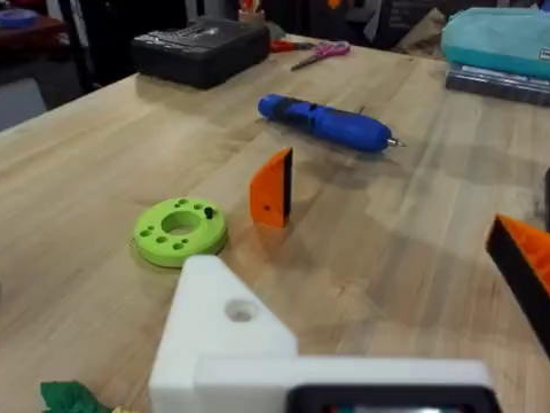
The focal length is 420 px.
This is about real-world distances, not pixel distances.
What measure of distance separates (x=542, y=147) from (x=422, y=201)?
25.0 centimetres

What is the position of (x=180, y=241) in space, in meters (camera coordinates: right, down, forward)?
(-0.087, 0.032, 0.391)

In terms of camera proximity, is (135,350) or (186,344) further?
(135,350)

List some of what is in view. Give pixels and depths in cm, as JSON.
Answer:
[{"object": "black case", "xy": [202, 48], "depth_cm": 72.7}, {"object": "teal pouch", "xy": [511, 41], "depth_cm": 70.0}, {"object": "bare white holder", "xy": [229, 333], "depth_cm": 12.2}]

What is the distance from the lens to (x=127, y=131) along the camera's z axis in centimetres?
61.0

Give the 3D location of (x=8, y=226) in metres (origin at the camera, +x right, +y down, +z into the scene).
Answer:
(-0.272, 0.021, 0.441)

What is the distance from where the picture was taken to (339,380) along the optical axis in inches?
3.77

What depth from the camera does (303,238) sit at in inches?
16.85

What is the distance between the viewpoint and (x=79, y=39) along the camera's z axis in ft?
8.604

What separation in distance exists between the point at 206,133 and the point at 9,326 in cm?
35.1

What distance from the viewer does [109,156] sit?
552 mm

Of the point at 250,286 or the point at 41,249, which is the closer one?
the point at 250,286

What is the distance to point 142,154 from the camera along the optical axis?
0.558 meters

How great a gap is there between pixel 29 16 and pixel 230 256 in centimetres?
141.2

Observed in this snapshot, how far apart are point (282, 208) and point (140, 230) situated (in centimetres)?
13.9

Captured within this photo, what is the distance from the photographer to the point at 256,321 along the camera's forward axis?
126 millimetres

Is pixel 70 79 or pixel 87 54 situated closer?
pixel 87 54

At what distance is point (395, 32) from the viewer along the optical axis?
5.543 feet
